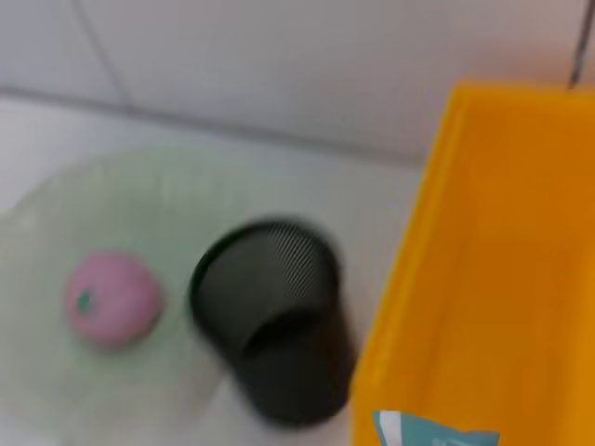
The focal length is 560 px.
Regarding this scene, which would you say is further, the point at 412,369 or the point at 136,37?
the point at 136,37

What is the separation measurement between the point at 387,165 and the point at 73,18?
0.296 metres

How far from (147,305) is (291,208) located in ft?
0.440

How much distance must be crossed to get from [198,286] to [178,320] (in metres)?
0.117

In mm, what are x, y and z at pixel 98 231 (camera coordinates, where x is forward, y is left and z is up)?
(455, 165, -6)

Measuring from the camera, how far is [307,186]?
463 millimetres

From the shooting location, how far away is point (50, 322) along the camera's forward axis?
42.1 centimetres

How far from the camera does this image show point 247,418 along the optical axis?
35.6cm

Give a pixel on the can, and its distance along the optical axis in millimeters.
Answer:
[302, 376], 299 millimeters

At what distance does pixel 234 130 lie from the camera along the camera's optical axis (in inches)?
20.50

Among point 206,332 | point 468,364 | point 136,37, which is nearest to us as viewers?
point 206,332

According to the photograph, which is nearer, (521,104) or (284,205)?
(521,104)

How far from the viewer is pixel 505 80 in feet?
1.188

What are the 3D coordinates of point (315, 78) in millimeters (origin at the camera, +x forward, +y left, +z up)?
(426, -9, 110)

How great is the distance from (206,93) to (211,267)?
0.229 m

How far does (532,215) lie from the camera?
0.379 m

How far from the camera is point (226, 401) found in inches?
14.40

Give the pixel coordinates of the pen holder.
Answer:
[279,316]

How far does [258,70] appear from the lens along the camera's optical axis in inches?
17.43
